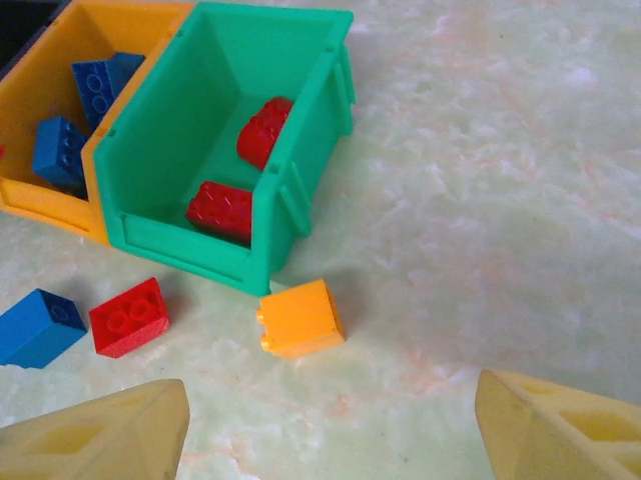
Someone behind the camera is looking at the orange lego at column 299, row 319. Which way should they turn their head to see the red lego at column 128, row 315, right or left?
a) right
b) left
b
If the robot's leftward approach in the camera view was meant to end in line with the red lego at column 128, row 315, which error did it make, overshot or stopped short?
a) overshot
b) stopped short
b
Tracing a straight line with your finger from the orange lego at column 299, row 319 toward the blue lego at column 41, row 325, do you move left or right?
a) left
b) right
a
